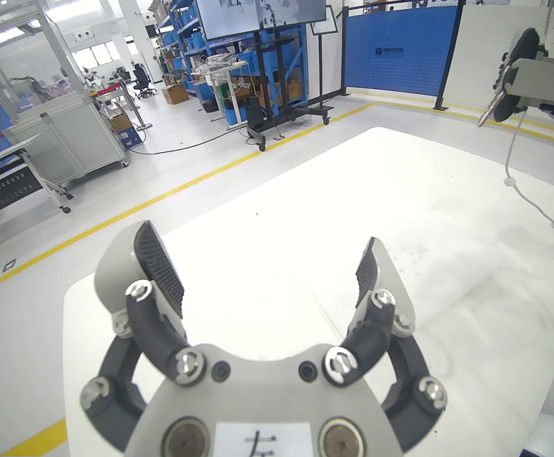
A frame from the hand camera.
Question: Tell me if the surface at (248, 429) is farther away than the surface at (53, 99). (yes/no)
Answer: no

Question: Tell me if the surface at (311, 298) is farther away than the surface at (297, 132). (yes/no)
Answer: no

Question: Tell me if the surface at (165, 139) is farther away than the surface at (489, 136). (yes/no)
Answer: yes

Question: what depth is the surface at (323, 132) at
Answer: 8.2 ft

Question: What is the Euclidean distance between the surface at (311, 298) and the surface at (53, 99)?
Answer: 11.0 ft

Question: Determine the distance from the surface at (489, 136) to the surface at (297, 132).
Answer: 6.8 ft

